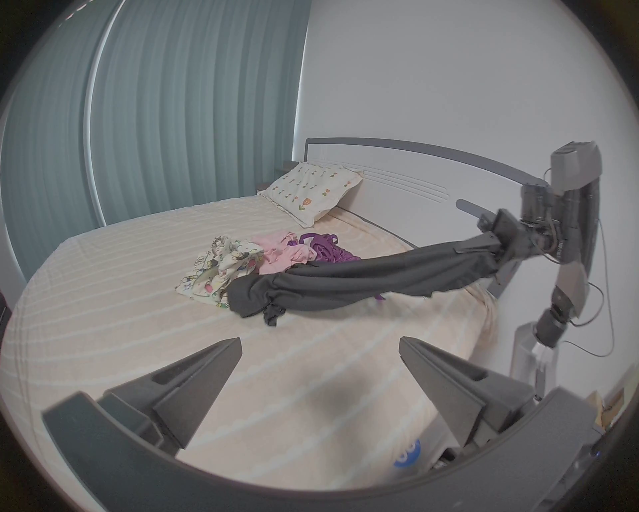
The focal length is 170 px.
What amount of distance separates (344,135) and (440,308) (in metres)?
1.04

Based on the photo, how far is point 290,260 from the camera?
1.561ft

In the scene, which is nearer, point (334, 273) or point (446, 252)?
point (446, 252)

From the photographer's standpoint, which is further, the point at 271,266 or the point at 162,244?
the point at 162,244

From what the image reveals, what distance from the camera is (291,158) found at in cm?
154.7

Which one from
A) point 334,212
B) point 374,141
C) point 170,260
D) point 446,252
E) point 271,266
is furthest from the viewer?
point 334,212

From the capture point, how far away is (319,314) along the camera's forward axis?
40.2cm

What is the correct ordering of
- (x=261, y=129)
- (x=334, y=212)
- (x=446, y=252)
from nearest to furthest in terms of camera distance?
(x=446, y=252) < (x=334, y=212) < (x=261, y=129)

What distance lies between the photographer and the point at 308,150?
4.010 ft

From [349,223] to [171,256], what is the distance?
2.701 feet

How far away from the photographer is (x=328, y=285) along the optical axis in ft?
1.05

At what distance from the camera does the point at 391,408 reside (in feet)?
0.74

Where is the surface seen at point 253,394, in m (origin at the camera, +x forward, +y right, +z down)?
(0.232, -0.110, 0.234)

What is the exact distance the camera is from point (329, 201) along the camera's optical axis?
0.85 meters

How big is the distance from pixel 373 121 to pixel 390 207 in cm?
46.8

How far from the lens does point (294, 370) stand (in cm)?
28.1

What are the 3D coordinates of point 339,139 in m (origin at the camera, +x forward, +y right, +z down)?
(0.942, 0.128, -0.718)

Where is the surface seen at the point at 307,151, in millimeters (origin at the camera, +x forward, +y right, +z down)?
(1229, -89, -822)

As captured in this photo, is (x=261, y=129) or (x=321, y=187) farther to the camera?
(x=261, y=129)

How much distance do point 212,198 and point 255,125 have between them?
29.51 inches

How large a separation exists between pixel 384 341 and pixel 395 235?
578 millimetres

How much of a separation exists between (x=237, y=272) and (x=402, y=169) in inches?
30.17

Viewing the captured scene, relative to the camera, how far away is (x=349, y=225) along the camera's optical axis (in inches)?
34.93
